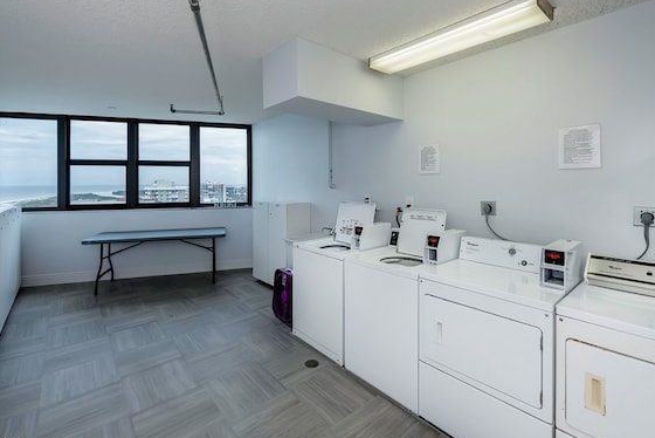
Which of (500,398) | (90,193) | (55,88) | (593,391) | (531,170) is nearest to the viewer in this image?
(593,391)

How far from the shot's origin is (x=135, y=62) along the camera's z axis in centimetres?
275

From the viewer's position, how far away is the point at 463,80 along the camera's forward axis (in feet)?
8.86

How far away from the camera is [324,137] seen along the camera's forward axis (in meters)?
4.15

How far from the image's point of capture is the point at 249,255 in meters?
5.81

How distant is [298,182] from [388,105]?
6.62 ft

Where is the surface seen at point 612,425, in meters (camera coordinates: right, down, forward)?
(1.20, 0.87, 1.46)

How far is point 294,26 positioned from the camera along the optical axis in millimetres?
2145

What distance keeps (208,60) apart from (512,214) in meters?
2.60

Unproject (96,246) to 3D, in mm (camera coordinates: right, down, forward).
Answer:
(-3535, 414, 4917)

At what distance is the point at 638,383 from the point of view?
1.39m

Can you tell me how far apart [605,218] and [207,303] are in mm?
3890

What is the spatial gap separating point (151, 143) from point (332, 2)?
4331mm

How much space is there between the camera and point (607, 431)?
1473mm

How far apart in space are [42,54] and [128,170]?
2.66 metres

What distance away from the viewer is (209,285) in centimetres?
479

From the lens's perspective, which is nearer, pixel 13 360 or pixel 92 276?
pixel 13 360

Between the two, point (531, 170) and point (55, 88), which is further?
point (55, 88)

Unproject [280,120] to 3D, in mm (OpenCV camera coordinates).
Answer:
(-735, -1525, 4974)

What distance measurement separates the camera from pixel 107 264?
16.3 ft

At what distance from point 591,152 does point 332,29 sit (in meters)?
1.85

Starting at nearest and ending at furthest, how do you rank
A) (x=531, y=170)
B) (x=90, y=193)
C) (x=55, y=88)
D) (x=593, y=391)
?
1. (x=593, y=391)
2. (x=531, y=170)
3. (x=55, y=88)
4. (x=90, y=193)

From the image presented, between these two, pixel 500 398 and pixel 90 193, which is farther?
pixel 90 193
